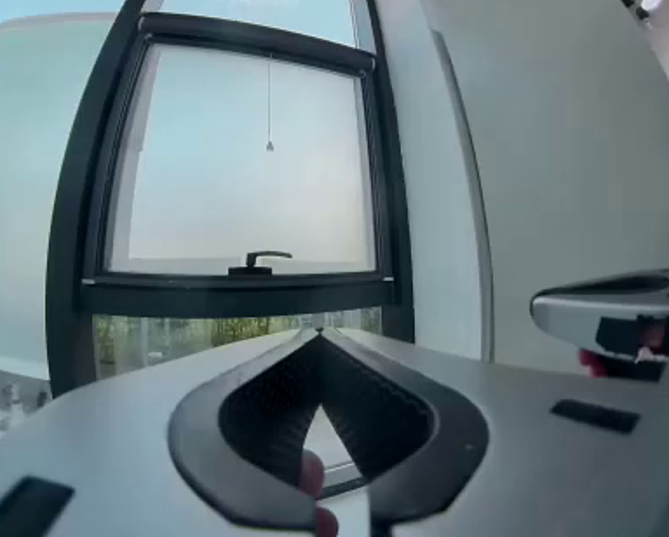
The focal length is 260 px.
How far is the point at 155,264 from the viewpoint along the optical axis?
617 millimetres

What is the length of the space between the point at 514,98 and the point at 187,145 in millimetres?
847

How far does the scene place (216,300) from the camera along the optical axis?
0.635 meters

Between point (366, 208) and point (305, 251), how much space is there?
255mm

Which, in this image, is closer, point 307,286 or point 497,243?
point 497,243

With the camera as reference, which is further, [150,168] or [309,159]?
[309,159]

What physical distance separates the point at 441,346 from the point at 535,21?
0.805 m

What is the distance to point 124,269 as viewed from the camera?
58.2cm

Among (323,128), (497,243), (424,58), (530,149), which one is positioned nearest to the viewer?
(530,149)

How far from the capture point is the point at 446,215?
660 millimetres

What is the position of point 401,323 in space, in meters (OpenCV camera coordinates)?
(0.202, 0.169, 0.806)

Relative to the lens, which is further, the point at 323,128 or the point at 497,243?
the point at 323,128

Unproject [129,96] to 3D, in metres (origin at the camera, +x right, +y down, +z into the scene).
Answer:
(-0.576, -0.452, 0.506)

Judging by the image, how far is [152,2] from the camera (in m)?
0.465

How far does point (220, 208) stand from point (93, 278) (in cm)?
37.6

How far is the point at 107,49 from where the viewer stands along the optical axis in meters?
0.414

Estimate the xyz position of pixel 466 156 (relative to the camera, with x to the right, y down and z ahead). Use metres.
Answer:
(0.335, -0.267, 0.582)

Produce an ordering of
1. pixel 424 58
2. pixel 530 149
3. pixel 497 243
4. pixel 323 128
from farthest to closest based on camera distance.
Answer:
pixel 323 128, pixel 424 58, pixel 497 243, pixel 530 149

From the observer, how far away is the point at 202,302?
0.621m

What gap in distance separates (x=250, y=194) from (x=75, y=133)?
50.3cm

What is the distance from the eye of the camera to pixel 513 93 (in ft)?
1.378

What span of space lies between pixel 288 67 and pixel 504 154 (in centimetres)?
77.7

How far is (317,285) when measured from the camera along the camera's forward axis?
29.34 inches
